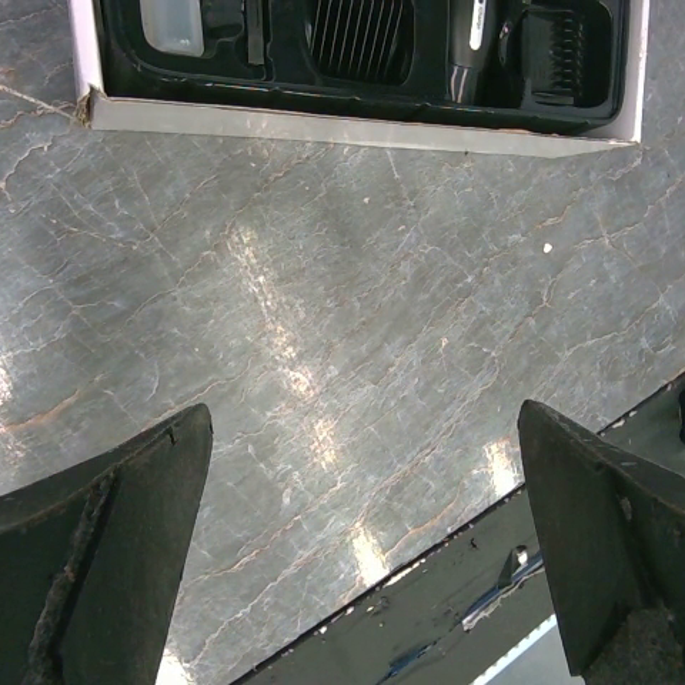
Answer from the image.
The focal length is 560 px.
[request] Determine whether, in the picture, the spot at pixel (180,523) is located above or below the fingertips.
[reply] below
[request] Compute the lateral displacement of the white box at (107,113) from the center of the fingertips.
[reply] 95 millimetres left
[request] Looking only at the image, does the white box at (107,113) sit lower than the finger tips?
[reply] no
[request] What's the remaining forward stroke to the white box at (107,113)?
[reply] 115 millimetres
